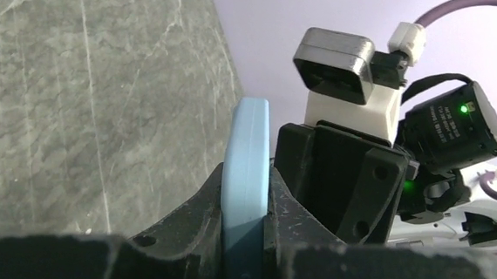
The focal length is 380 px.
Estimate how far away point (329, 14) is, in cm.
75.7
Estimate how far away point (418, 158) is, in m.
0.281
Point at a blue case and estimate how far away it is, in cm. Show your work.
Location: (245, 173)
Edge pixels: (223, 215), (264, 216)
Span in pixels = √((264 - 223)² + (216 - 215)²) = 41 px
Real span ≈ 1.0 cm
Distance from the camera = focal length × real span / span in pixels = 380 × 1.0 / 41 = 9.3 cm
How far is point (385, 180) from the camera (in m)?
0.204
